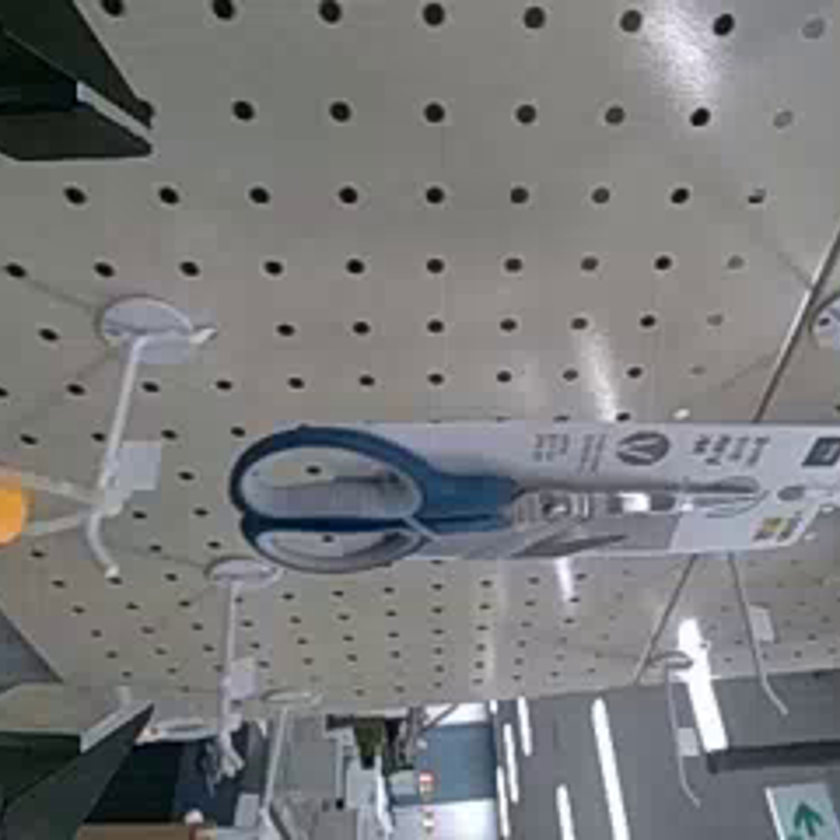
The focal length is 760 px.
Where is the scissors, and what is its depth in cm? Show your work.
Pixel: (414, 502)
Edges: (232, 500), (757, 500)
Size in the image = 757 - 232 = 525 px
True size ≈ 17.5 cm
Distance from the camera = focal length · true size / size in the image = 760 · 17.5 / 525 = 25.3 cm
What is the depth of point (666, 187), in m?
0.267
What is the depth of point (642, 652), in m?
0.566
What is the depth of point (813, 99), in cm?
24.8
